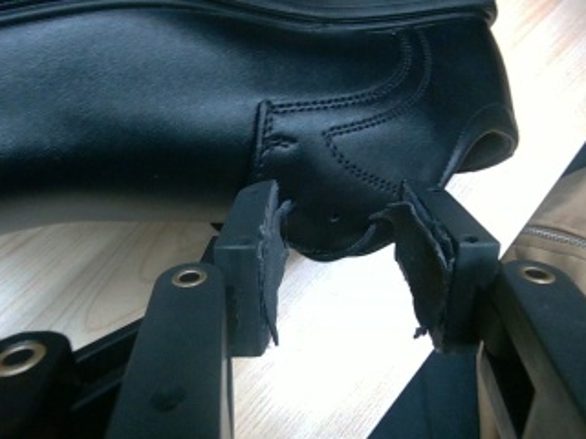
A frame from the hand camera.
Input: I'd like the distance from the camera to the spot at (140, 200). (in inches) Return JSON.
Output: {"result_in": 4.2}
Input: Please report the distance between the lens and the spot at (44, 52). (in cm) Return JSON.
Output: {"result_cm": 8.7}
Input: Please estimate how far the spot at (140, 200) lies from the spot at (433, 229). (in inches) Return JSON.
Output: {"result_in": 2.9}
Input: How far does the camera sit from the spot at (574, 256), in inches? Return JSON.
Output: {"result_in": 10.6}
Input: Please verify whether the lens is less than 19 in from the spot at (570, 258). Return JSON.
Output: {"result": true}
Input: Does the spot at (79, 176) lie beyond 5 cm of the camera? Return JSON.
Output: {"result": true}
